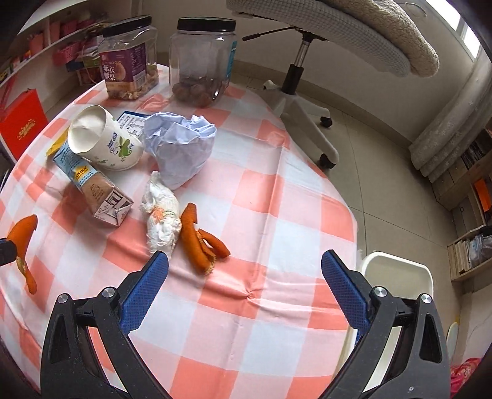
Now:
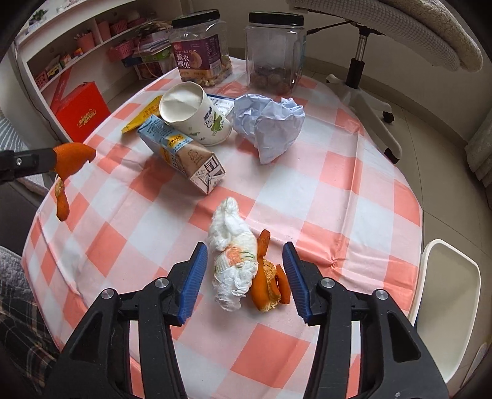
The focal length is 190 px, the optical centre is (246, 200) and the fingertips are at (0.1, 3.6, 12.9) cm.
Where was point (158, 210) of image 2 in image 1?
[76, 243]
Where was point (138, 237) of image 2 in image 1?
[63, 272]
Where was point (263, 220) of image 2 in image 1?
[171, 253]
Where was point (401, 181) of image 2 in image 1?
[331, 194]
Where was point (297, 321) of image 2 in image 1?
[219, 353]
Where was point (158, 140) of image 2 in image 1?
[67, 172]
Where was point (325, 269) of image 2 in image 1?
[240, 301]
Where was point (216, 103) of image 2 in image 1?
[132, 122]
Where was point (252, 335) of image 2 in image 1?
[179, 367]
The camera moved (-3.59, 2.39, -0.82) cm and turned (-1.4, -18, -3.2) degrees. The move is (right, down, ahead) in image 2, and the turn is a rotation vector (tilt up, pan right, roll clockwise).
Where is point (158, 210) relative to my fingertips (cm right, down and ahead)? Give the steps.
Same point in image 1: (76, 243)
Lens distortion: too large to triangulate
Estimated depth ~ 20.4 cm
Right of the camera ~ -10.2 cm
Down from the camera ~ 1.1 cm
Offset = (right, down, depth) - fingertips = (-10.2, 1.1, 20.4) - (0.1, 3.6, 12.9) = (-10.3, -2.5, 7.5) cm
Would the fingertips close on that exact spot? no
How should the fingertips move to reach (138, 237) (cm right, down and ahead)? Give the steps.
Same point in image 1: (63, 272)
Lens distortion: too large to triangulate
Estimated depth ~ 18.8 cm
Right of the camera ~ -12.2 cm
Down from the camera ~ 4.2 cm
Offset = (right, down, depth) - fingertips = (-12.2, 4.2, 18.8) - (0.1, 3.6, 12.9) = (-12.3, 0.6, 5.9) cm
Would the fingertips close on that exact spot? no
